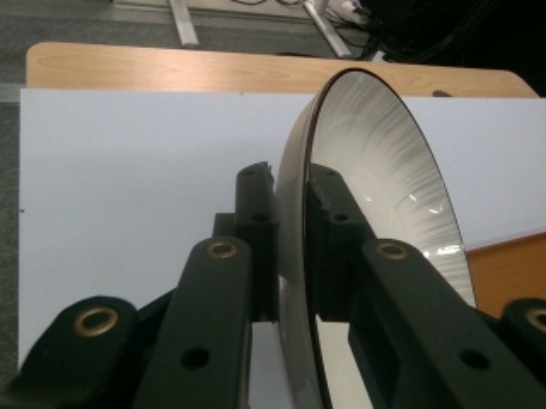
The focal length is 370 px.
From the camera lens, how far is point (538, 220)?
1.404ft

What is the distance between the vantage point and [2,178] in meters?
0.943

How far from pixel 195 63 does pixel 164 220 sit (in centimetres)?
23.2

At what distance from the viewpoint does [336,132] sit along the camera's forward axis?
0.181 meters

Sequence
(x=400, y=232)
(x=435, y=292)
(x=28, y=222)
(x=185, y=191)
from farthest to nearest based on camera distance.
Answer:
(x=185, y=191)
(x=28, y=222)
(x=400, y=232)
(x=435, y=292)

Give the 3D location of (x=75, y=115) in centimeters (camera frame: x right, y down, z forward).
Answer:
(-16.7, -7.6, 30.7)

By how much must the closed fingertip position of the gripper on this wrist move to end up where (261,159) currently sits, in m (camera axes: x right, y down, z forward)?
(-0.012, -0.037, 0.237)

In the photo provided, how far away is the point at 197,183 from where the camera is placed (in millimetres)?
306

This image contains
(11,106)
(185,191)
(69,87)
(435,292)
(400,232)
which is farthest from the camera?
(11,106)

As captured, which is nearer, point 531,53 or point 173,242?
point 173,242

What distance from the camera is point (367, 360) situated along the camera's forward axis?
0.074 metres

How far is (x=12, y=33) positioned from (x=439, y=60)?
162.8 centimetres

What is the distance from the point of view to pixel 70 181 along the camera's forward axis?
0.271 meters

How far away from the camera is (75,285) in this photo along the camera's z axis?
232 millimetres

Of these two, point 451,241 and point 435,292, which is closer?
point 435,292

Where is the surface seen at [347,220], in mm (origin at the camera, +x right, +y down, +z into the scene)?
(17, 4, 84)

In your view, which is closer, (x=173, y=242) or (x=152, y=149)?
(x=173, y=242)

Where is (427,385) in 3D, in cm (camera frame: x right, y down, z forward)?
(2.1, 2.5, 5.2)

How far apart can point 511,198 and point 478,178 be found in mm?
43

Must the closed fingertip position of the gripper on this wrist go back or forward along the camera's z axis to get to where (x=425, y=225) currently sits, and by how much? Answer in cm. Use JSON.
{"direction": "forward", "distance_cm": 9.8}

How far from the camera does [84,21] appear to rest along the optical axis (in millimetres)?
1386

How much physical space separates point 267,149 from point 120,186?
5.47 inches

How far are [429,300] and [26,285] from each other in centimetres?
24.2

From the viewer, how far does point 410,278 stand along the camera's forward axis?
2.71 inches

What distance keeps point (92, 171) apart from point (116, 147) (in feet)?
0.102

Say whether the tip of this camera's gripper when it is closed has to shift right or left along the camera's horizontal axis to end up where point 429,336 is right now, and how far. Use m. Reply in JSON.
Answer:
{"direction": "right", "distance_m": 0.022}

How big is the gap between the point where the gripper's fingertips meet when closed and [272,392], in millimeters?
172
